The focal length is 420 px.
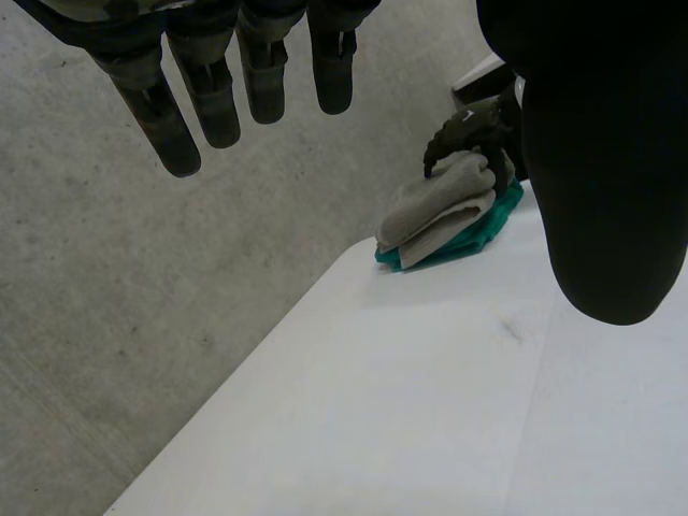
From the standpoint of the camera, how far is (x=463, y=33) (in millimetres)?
1912

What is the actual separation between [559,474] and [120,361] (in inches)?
23.39

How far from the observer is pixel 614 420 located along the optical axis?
0.914ft

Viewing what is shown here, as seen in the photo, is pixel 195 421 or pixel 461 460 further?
pixel 195 421

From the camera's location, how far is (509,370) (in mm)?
372

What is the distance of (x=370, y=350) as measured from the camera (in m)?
0.54

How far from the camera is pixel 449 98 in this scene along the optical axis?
5.409 ft

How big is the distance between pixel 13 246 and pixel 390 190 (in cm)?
89.8

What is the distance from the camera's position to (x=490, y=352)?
405mm

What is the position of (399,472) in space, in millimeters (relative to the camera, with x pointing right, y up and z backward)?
(44, -172, -341)

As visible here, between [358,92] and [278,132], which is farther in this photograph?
[358,92]

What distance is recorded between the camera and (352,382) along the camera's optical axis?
49.4cm

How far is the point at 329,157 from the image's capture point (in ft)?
3.49

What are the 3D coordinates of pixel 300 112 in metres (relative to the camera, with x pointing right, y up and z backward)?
(-0.108, 0.363, -1.022)

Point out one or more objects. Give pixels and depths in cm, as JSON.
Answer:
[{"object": "grey towel", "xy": [441, 205], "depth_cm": 59.0}]

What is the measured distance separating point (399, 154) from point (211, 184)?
0.68 m

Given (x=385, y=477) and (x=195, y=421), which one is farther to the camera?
(x=195, y=421)

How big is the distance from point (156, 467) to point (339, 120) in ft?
2.92
